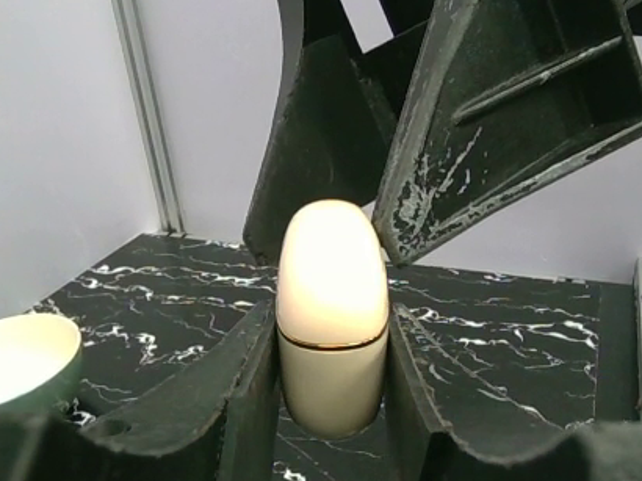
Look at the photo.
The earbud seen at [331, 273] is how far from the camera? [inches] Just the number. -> 4.6
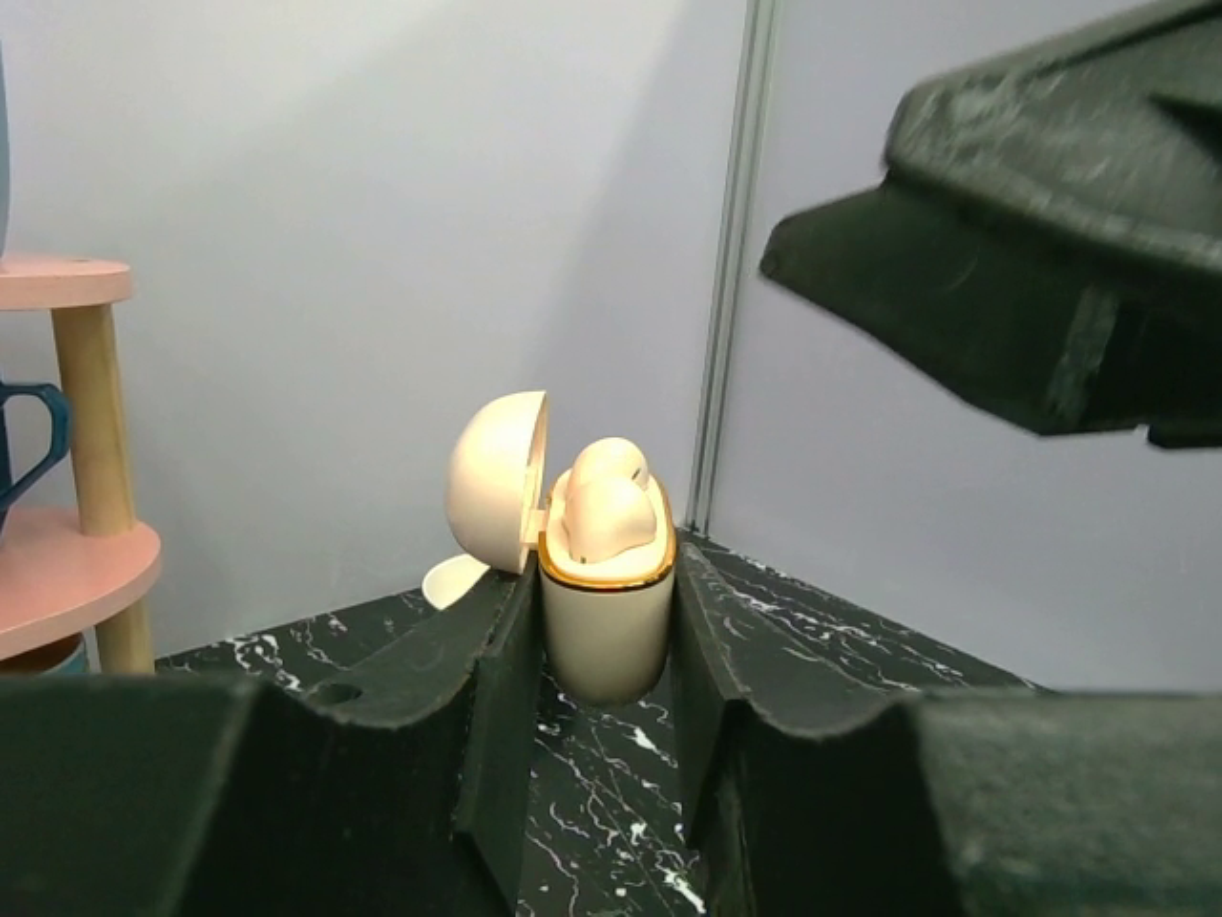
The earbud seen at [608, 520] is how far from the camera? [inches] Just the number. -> 4.5
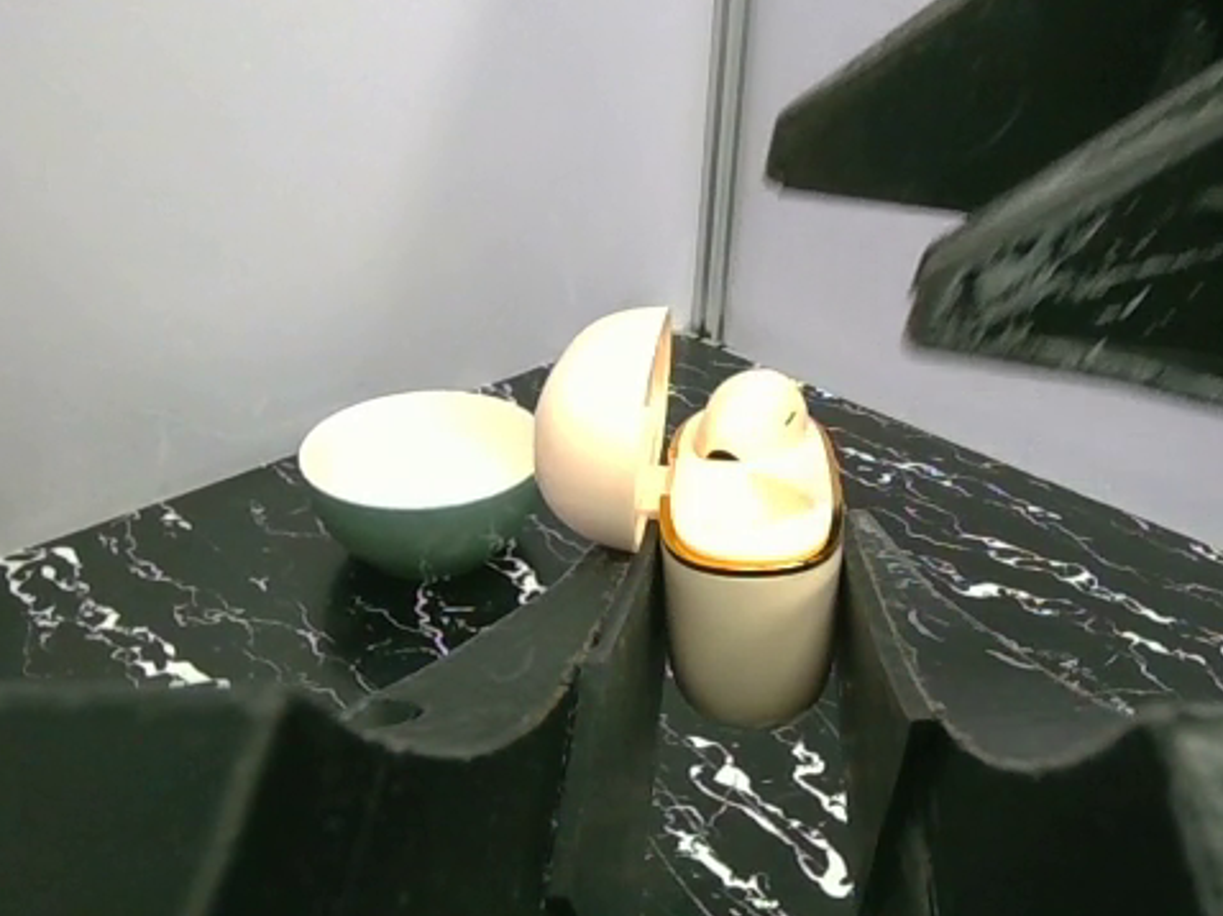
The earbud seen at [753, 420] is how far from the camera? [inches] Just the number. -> 5.2
